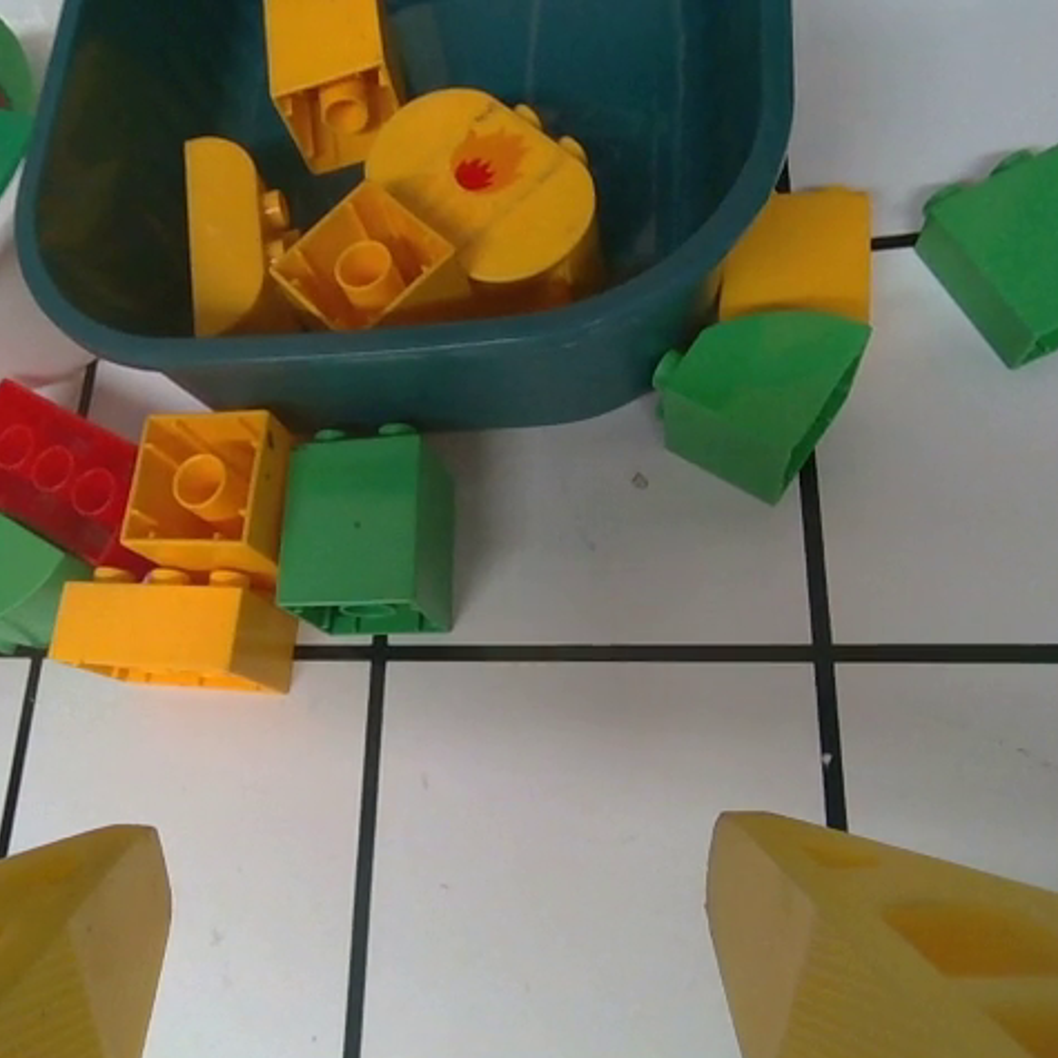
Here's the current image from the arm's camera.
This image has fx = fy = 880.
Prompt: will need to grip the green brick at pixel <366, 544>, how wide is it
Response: 4.0 cm

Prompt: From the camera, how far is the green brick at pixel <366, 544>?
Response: 18.9 cm

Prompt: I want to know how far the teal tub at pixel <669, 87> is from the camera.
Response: 23.6 cm

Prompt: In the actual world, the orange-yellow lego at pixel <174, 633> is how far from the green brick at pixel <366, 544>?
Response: 4.8 cm

